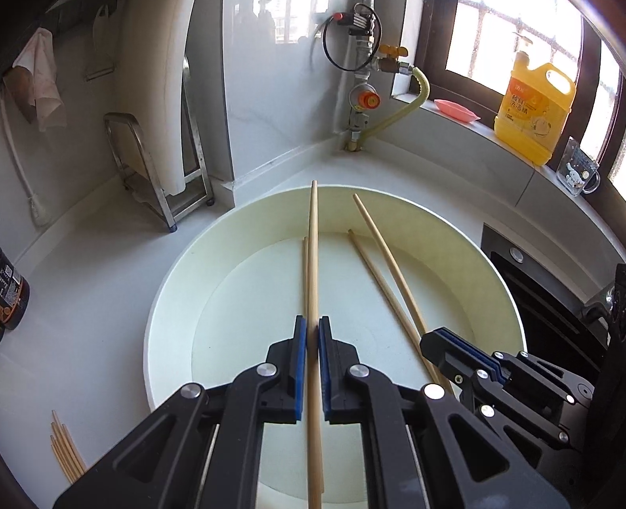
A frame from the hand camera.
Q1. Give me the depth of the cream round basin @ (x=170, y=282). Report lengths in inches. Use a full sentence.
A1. From the lens, the cream round basin @ (x=170, y=282) is about 6.0 inches away.

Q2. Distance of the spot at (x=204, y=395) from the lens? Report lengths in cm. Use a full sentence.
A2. In camera coordinates, the spot at (x=204, y=395) has a depth of 6.4 centimetres.

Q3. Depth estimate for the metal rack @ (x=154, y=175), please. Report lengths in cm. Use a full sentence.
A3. The metal rack @ (x=154, y=175) has a depth from the camera of 22.4 centimetres.

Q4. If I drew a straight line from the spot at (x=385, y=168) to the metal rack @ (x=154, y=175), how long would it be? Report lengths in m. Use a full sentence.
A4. The direct distance between the spot at (x=385, y=168) and the metal rack @ (x=154, y=175) works out to 0.402 metres.

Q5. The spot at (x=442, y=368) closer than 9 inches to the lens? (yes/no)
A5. Yes

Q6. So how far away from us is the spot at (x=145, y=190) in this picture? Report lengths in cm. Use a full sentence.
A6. The depth of the spot at (x=145, y=190) is 32.4 centimetres.

